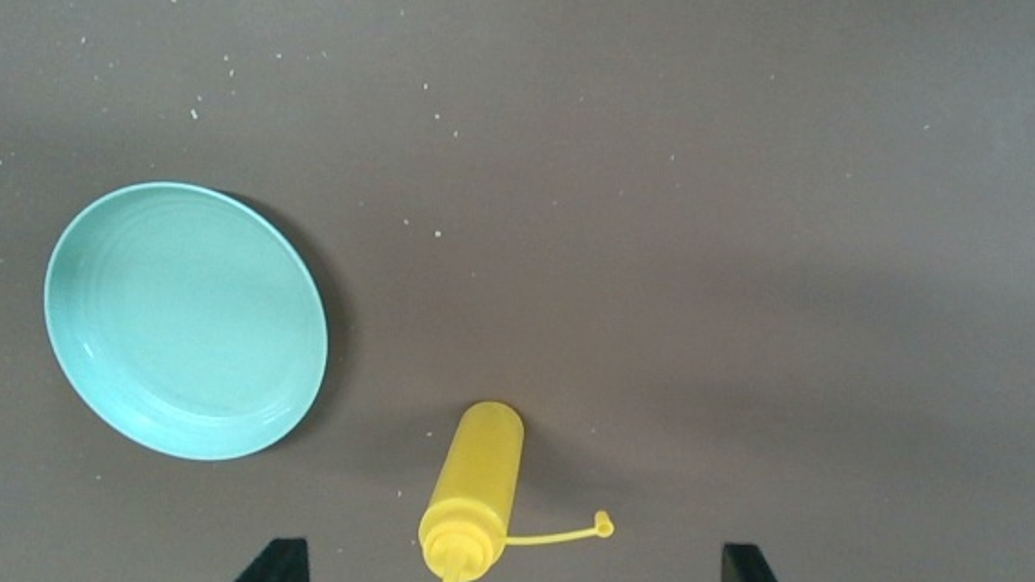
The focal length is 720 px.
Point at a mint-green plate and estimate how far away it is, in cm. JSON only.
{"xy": [184, 306], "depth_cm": 50.7}
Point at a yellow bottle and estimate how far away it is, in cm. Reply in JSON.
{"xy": [463, 536], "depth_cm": 37.5}
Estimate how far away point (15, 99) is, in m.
0.479
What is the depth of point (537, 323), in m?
0.499
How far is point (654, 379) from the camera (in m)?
0.504
